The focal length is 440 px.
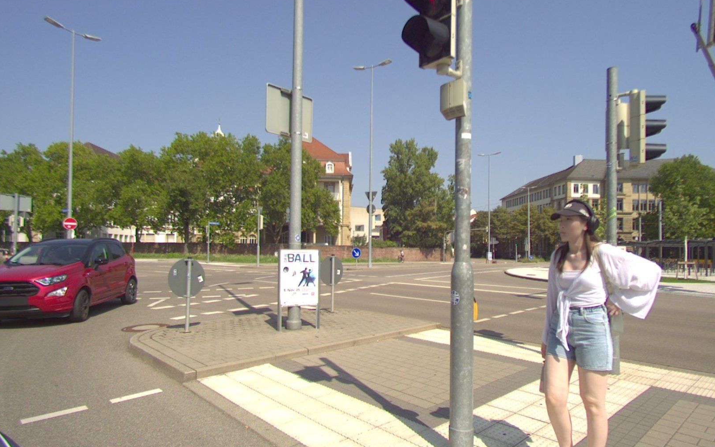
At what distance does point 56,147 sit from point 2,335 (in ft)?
261

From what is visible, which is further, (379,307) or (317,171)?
(317,171)

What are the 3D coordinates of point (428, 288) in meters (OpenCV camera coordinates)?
(2.46, 2.21, 15.23)

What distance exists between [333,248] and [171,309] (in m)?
58.7

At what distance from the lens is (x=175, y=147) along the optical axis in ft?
213

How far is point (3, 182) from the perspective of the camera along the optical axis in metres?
72.9

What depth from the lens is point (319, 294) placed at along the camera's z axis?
7.10 metres

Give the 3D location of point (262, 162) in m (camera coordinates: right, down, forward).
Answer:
(-15.00, -9.28, 70.30)

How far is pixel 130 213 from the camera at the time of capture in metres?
66.0

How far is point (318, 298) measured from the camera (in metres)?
7.07

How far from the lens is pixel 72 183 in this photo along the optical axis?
74.5 meters

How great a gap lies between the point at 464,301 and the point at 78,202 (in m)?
68.3

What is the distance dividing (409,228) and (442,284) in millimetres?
60683

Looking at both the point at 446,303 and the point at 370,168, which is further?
the point at 370,168

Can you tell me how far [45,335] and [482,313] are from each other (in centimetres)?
836

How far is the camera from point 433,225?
7656 centimetres

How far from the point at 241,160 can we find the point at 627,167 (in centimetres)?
6528

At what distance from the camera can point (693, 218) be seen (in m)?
23.7

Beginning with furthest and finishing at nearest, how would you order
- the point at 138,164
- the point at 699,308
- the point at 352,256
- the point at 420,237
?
the point at 420,237 → the point at 138,164 → the point at 352,256 → the point at 699,308

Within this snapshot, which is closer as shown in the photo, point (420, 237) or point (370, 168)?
point (370, 168)

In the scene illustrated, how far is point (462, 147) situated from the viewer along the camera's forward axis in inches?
119

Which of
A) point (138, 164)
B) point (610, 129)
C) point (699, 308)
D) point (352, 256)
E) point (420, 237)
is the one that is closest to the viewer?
point (610, 129)

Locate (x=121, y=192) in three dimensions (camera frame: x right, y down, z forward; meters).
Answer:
(-37.12, -4.66, 70.14)
